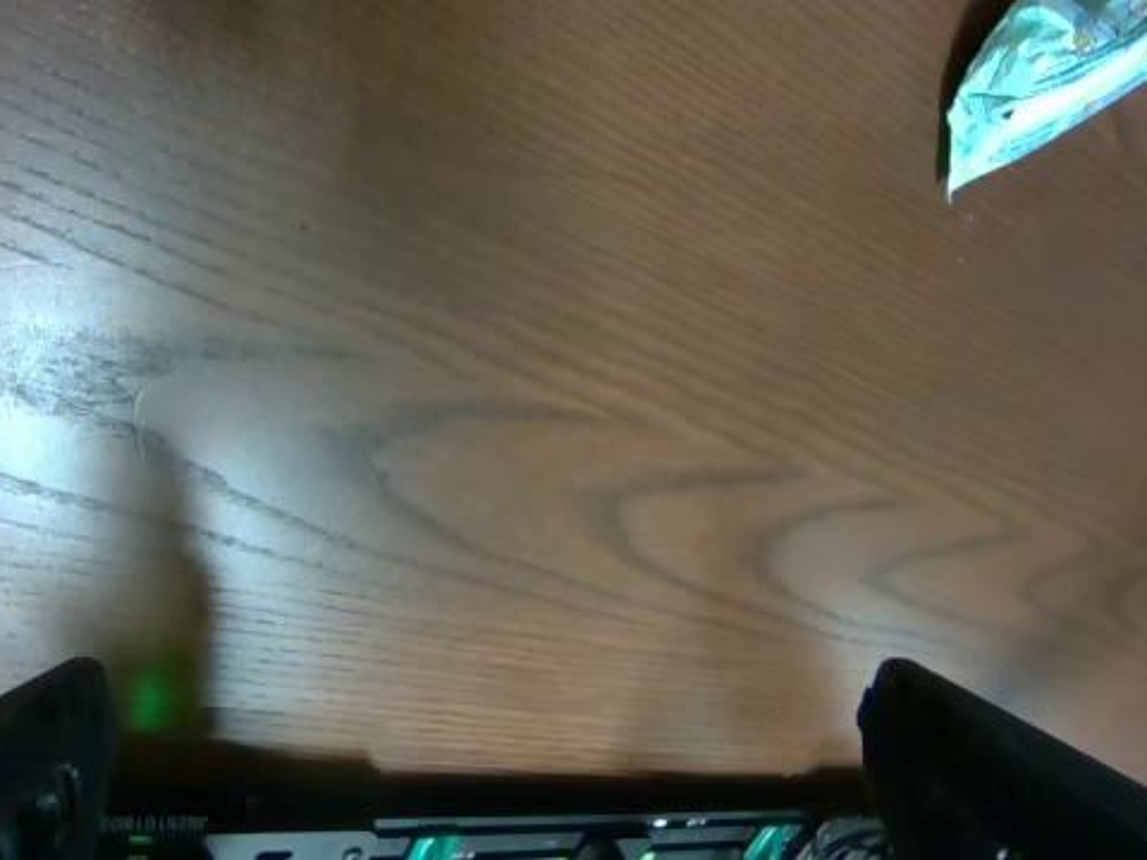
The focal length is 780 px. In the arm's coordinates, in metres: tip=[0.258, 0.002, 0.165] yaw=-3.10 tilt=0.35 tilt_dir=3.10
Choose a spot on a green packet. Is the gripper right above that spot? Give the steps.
Green packet: pixel (1074, 51)
Going straight down, the gripper lands at: (282, 287)
Offset right in the picture ≈ 0.288 m
Offset up in the picture ≈ 0.068 m
Picture right, in the arm's axes = (cos(yaw), sin(yaw)) = (cos(-3.10), sin(-3.10)) = (-0.999, -0.042)
Picture up, in the arm's axes = (-sin(yaw), cos(yaw)) = (0.042, -0.999)
Move = offset right · picture right + offset up · picture up = 0.288 · (-0.999, -0.042) + 0.068 · (0.042, -0.999) = (-0.285, -0.080) m
Goal = tip + move = (0.258, 0.002) + (-0.285, -0.080) = (-0.027, -0.078) m
Distance to move = √((-0.285)² + (-0.080)²) = 0.296 m
Lined up (within 0.02 m)? 0.296 ≥ 0.02, so no
